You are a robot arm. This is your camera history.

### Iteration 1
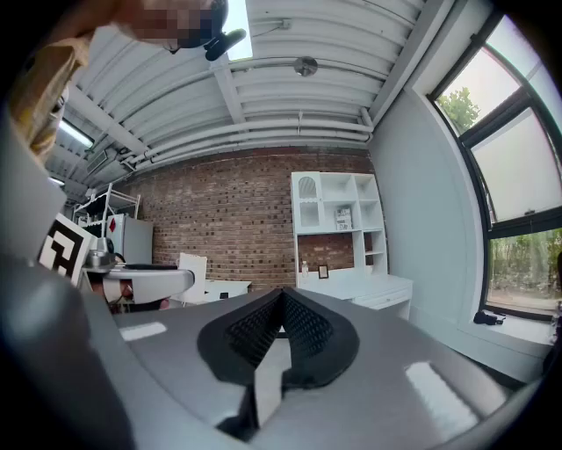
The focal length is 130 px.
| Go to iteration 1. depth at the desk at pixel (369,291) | 0.86 m |
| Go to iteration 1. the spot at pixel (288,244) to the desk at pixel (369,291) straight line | 0.96 m |

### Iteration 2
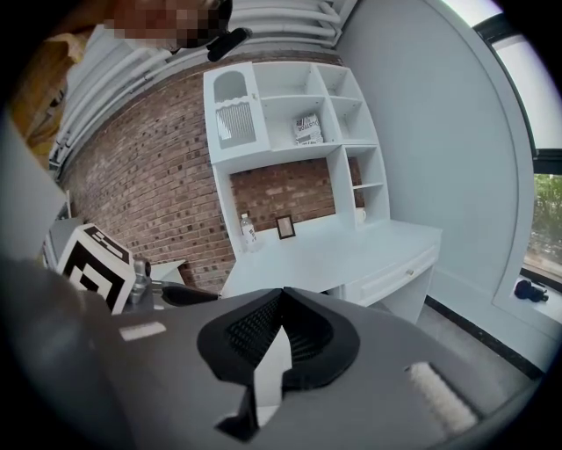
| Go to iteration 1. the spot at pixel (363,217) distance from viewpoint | 1.49 m |
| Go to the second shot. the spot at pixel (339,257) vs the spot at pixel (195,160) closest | The spot at pixel (339,257) |
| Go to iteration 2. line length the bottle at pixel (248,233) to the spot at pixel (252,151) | 0.43 m |
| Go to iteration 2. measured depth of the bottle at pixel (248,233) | 0.72 m |
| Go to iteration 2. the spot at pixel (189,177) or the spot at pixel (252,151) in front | The spot at pixel (252,151) |
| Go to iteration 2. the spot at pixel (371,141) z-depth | 0.66 m |
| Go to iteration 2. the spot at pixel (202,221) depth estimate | 0.90 m |
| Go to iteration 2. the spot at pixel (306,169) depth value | 0.94 m |
